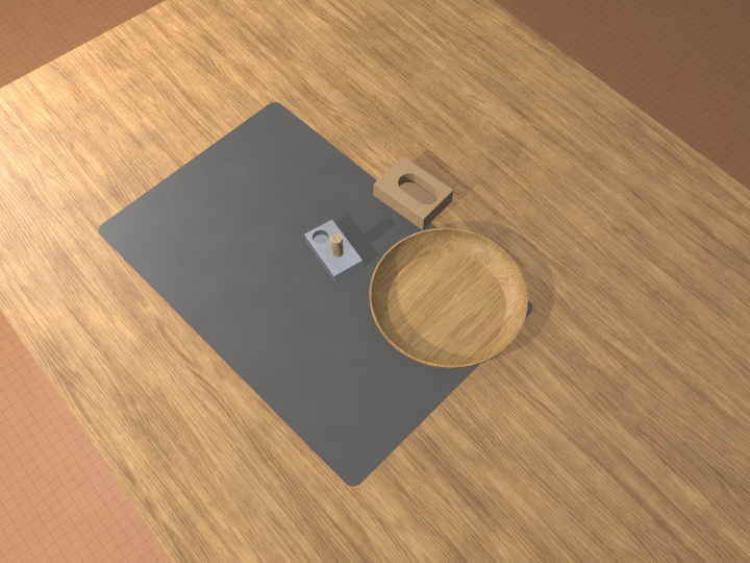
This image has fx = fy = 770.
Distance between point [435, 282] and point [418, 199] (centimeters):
13.9cm
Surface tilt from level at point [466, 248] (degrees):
36 deg
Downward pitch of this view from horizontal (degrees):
61 deg
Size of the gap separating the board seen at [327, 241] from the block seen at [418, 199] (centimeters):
8.1cm
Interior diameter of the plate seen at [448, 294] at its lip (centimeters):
20.7cm
